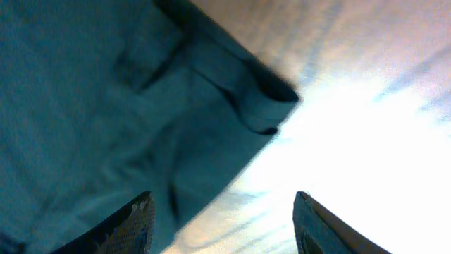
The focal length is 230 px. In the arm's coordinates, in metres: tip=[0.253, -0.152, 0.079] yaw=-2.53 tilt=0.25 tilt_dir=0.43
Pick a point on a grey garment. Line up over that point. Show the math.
Grey garment: at (144, 106)
Where the gripper would land: (252, 127)
Error right in the image ≈ -0.094 m
Error up in the image ≈ 0.009 m
Image right, in the arm's axes = (cos(yaw), sin(yaw)) = (cos(-2.53), sin(-2.53)) = (-0.819, -0.574)
Image up, in the arm's axes = (-sin(yaw), cos(yaw)) = (0.574, -0.819)
Move = error right × image right + error up × image up = -0.094 × (-0.819, -0.574) + 0.009 × (0.574, -0.819) = (0.082, 0.047) m
New position = tip + move = (0.253, -0.152) + (0.082, 0.047) = (0.335, -0.105) m
Distance to move = √(0.082² + 0.047²) = 0.095 m
Lined up to begin with (within 0.02 m)? 0.095 ≥ 0.02, so no
